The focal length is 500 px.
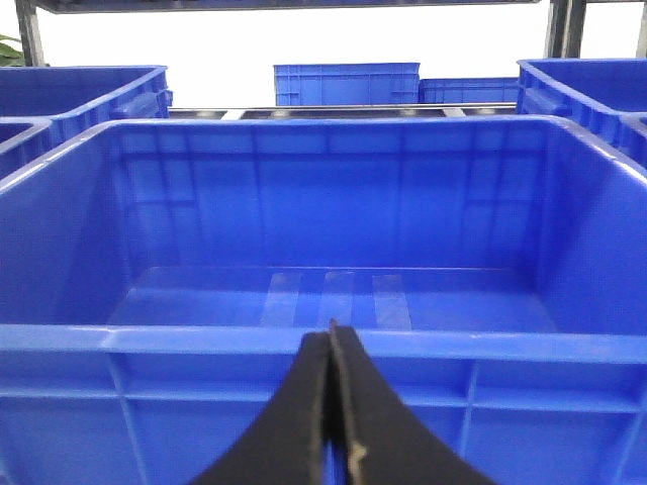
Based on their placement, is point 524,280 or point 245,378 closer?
point 245,378

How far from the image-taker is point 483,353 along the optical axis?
0.181 m

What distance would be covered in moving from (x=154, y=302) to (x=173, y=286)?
0.029 metres

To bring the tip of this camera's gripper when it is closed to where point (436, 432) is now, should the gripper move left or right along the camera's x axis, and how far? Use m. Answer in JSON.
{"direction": "right", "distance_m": 0.045}

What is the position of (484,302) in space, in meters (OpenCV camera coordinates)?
(0.156, 0.068, 0.474)

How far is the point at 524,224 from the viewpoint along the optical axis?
0.496m

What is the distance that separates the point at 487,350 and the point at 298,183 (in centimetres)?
32.8

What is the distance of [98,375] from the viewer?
0.652ft

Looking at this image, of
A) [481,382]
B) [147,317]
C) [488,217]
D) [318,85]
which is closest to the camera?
[481,382]

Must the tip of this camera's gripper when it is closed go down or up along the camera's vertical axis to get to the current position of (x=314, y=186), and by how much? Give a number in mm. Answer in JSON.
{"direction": "up", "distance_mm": 76}

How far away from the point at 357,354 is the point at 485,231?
1.431 ft

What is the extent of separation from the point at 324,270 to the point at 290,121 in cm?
15.9

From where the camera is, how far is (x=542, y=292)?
469mm

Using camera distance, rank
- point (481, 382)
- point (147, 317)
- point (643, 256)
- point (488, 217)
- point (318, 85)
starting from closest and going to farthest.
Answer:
point (481, 382)
point (643, 256)
point (147, 317)
point (488, 217)
point (318, 85)

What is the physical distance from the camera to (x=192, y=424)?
211 millimetres

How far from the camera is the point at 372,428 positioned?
0.074 m

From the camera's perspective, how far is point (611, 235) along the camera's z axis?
352 mm

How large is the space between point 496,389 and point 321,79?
1381mm

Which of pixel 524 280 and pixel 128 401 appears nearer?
pixel 128 401

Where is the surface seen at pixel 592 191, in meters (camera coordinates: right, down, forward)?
(0.206, -0.030, 0.379)

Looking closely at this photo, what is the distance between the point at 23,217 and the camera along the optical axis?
344mm

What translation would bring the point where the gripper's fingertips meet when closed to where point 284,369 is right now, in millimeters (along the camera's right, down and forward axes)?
(-17, 21, 75)

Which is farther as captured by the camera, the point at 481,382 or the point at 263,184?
the point at 263,184

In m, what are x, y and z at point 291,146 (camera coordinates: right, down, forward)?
(-0.027, -0.081, 0.471)

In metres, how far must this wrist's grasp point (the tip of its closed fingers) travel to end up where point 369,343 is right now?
0.072

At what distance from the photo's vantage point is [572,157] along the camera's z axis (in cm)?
41.2

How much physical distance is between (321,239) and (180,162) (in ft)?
0.525
